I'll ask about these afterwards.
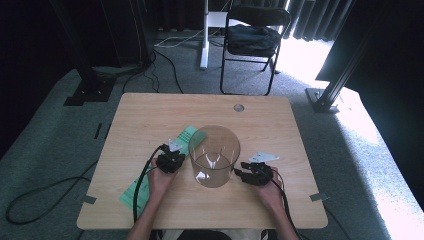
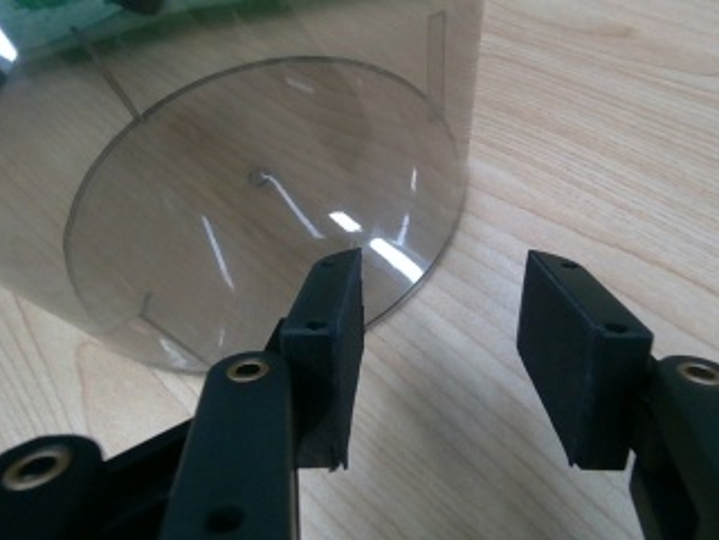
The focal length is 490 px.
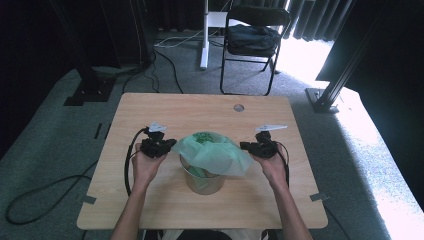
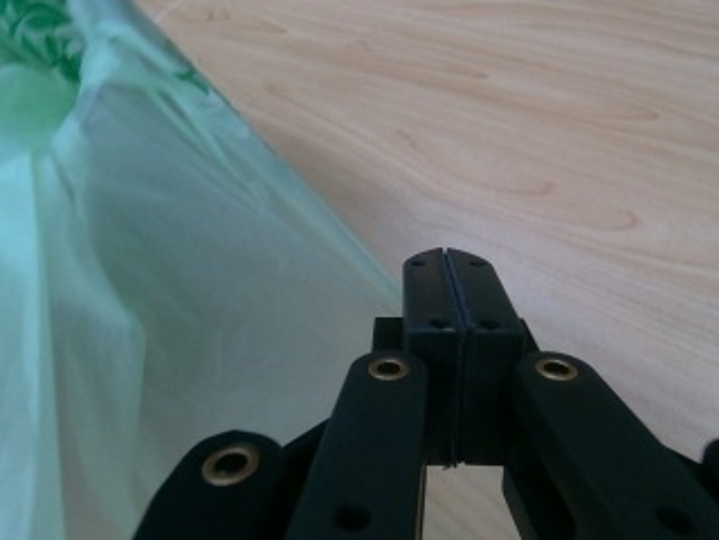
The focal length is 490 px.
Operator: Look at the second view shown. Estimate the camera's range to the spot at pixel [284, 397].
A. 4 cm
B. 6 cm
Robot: B
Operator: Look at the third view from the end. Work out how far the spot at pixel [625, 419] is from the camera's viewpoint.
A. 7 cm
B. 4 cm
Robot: A
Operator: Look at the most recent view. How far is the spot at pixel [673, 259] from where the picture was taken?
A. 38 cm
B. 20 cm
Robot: B
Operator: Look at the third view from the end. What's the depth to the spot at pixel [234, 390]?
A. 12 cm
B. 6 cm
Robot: B
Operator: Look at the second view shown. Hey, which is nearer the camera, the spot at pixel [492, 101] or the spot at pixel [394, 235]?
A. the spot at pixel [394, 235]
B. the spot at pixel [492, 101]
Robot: A
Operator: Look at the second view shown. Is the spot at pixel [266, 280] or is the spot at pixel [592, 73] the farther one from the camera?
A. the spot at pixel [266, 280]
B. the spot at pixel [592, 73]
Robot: B
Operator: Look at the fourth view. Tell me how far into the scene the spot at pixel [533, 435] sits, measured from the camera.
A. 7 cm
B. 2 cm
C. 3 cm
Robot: A
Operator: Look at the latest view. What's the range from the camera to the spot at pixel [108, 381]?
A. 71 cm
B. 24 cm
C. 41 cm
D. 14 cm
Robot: B
